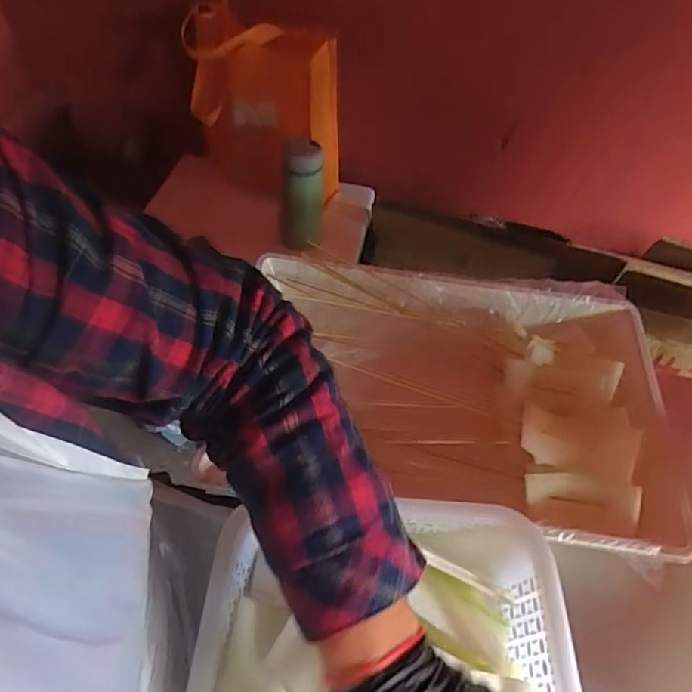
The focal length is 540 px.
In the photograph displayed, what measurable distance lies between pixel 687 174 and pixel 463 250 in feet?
1.240

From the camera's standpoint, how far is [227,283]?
0.297 metres

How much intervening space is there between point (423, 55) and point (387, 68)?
0.244ft

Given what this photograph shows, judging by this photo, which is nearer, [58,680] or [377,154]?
[58,680]

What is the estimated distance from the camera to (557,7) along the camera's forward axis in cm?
57.6

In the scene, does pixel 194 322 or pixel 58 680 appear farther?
pixel 194 322

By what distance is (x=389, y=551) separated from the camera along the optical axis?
11.26 inches

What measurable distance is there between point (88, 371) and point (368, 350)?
31.9 centimetres

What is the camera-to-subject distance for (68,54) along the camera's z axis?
0.964 metres

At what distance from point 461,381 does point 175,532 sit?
28.5cm

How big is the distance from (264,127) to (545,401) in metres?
0.577

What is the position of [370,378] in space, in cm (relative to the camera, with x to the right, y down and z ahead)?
(2.3, 3.0, 50.2)

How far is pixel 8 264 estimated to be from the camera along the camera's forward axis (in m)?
0.210

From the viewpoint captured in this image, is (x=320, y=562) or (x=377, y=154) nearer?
(x=320, y=562)

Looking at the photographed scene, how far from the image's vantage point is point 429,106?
91.0cm

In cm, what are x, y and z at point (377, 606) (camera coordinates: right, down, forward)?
(1.5, 12.7, 26.4)

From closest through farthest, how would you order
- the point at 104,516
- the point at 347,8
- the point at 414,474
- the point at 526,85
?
the point at 104,516
the point at 414,474
the point at 347,8
the point at 526,85

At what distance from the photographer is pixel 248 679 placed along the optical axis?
0.349 metres

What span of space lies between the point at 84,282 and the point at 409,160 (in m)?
0.989

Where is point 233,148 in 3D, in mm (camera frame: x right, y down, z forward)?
(-189, -333, 915)

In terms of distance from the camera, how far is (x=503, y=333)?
1.770ft

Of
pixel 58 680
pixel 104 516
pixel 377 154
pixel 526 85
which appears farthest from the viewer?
pixel 377 154

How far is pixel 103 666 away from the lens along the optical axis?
8.69 inches
